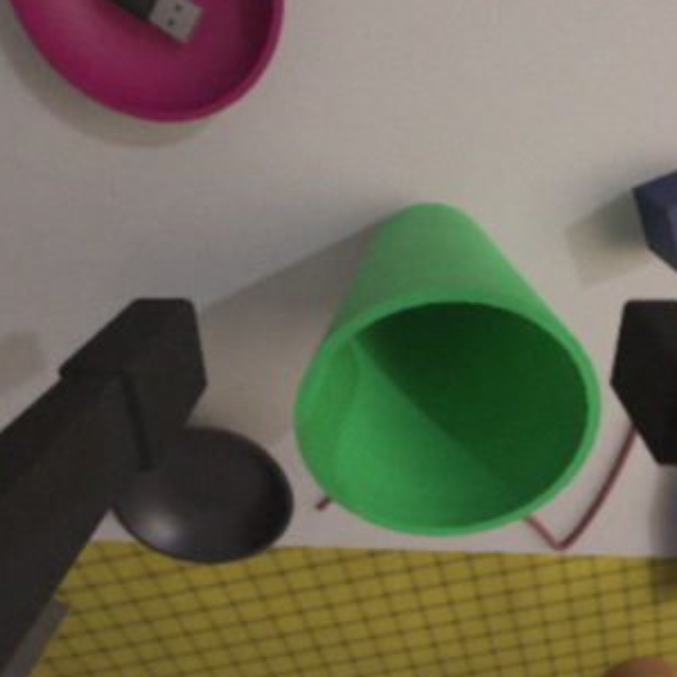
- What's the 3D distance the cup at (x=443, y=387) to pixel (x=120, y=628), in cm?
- Best guess: 27 cm.
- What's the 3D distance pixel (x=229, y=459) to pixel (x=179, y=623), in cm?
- Best guess: 13 cm.
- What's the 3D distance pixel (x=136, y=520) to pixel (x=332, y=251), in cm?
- Best guess: 16 cm.
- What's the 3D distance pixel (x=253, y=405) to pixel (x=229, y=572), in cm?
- Best guess: 12 cm.
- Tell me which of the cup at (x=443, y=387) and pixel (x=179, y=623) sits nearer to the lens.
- Going with the cup at (x=443, y=387).
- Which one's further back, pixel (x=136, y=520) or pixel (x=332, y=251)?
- Farther: pixel (x=136, y=520)
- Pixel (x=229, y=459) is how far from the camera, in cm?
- I'd estimate 26 cm.
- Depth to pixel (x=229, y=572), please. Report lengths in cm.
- Maybe 32 cm.
